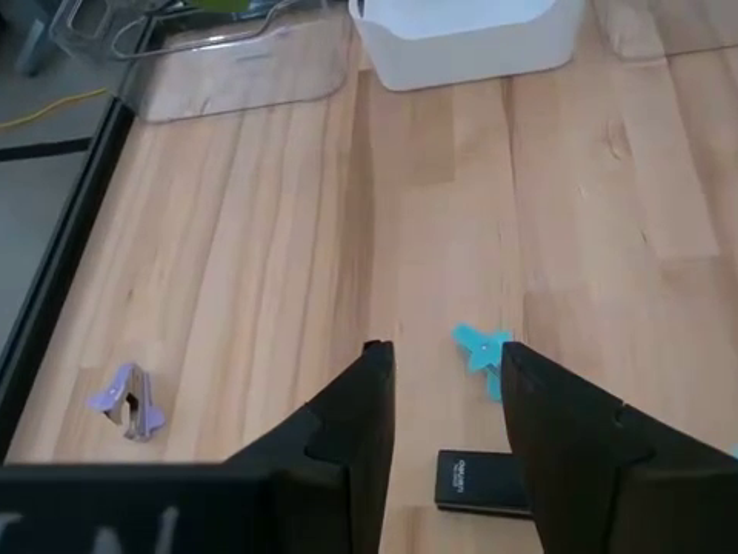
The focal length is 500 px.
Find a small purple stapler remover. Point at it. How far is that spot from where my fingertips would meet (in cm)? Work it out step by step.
Where the fingertips would meet: pixel (451, 369), depth ≈ 11.0 cm
Small purple stapler remover: pixel (129, 390), depth ≈ 35.1 cm
Ahead = object depth - fingertip depth = 35.1 - 11.0 = 24.1 cm
Right of the fingertips ≈ -20.6 cm
Down from the fingertips ≈ 5.7 cm
Distance = sqrt(ahead^2 + right^2 + down^2) = sqrt(24.1^2 + (-20.6)^2 + 5.7^2) = 32.2 cm
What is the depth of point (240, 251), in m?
0.417
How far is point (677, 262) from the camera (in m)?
0.339
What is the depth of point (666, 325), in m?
0.320
